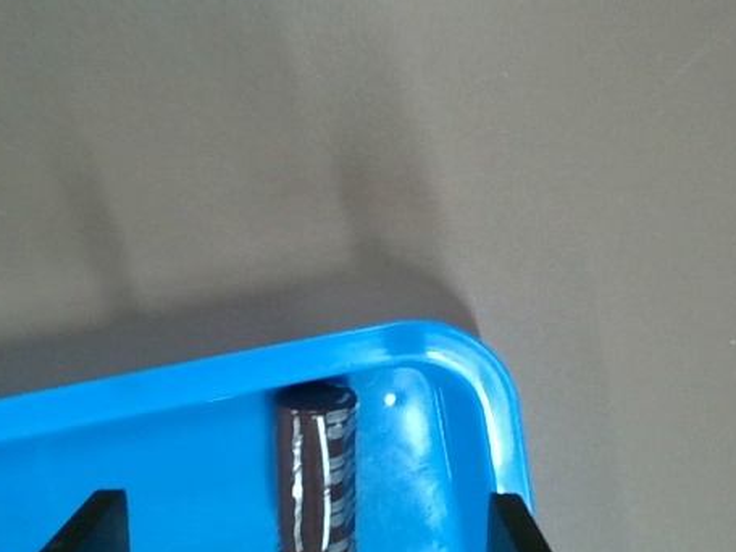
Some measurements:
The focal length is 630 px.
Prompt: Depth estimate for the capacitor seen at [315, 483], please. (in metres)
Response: 0.208 metres.

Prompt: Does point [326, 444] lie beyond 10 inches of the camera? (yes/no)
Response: No.

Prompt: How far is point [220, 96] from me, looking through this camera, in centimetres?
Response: 21.2 centimetres.

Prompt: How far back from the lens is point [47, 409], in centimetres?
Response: 19.3 centimetres.

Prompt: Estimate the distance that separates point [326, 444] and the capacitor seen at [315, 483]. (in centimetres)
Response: 1.5 centimetres.

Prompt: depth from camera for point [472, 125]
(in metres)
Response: 0.219 metres.

